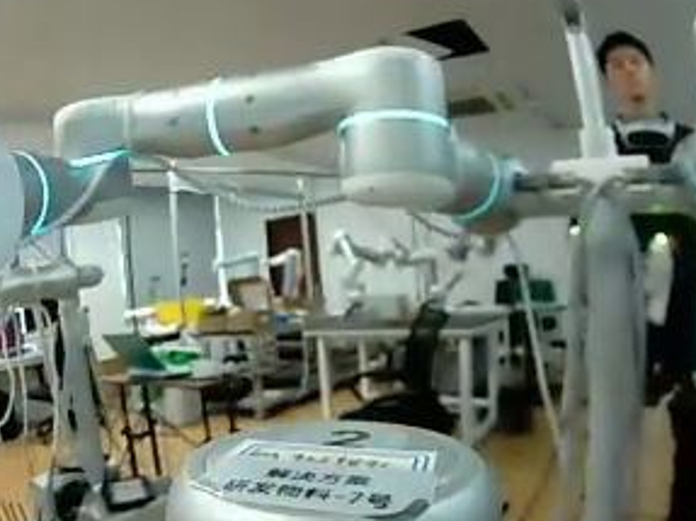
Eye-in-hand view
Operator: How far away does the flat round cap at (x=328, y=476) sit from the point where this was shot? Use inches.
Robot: 2.6
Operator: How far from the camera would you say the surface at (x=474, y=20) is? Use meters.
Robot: 2.897
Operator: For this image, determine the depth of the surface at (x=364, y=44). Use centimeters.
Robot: 322.5
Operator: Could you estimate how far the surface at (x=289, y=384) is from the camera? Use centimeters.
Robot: 444.9
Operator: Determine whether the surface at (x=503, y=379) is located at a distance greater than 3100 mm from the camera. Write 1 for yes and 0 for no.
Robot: 1
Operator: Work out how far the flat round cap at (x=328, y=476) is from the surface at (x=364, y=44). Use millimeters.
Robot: 3492
